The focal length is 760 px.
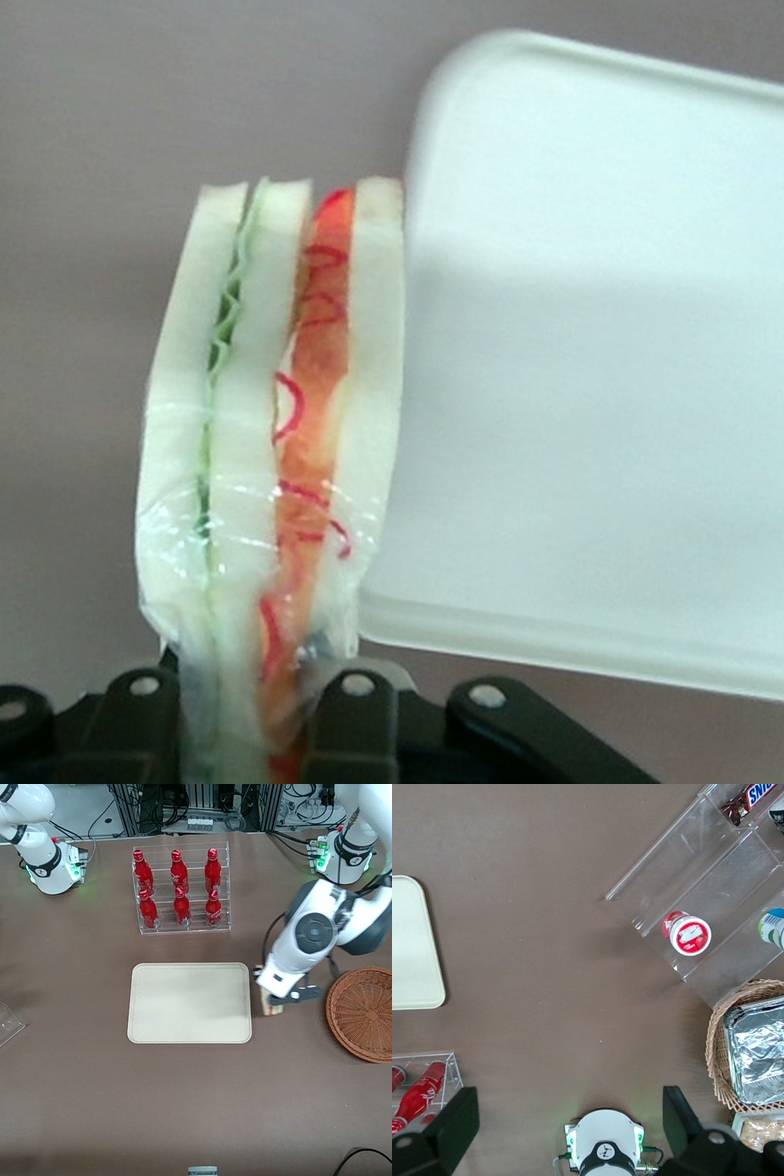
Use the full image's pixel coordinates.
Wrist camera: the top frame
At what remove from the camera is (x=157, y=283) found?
0.993 ft

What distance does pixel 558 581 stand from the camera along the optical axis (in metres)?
0.370

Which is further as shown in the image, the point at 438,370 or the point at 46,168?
the point at 438,370

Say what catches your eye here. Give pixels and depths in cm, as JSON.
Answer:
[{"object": "sandwich", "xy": [270, 492], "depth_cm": 12.0}, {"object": "tray", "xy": [681, 354], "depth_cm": 33.6}]

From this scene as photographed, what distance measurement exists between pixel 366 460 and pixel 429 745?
44 millimetres

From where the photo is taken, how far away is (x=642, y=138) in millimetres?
302

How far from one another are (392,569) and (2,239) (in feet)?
0.734

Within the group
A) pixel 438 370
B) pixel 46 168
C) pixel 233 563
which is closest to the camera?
pixel 233 563

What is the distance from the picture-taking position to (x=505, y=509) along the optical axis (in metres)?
0.354

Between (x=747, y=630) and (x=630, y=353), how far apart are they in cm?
16.1

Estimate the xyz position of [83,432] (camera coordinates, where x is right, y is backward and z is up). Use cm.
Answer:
(-13.6, -32.1, -1.8)

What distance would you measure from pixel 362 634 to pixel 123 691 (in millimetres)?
260

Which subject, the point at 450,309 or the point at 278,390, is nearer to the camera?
the point at 278,390

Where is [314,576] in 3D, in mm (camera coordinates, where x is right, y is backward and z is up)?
(-12, -118, -29)

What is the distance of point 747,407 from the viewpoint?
0.347 meters

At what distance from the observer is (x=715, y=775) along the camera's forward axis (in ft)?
1.384

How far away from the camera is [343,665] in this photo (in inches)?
4.67

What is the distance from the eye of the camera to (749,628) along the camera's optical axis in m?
0.389
